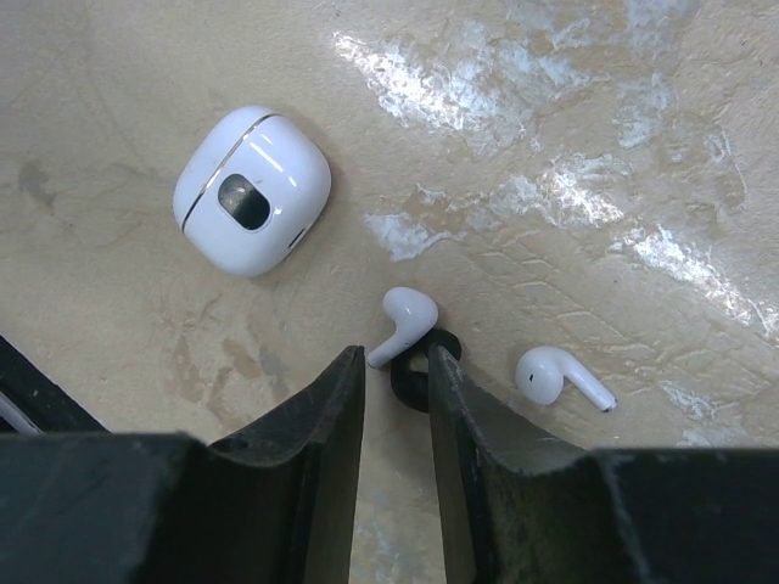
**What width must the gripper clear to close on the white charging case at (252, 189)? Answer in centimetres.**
That'd be about 5.1 cm.

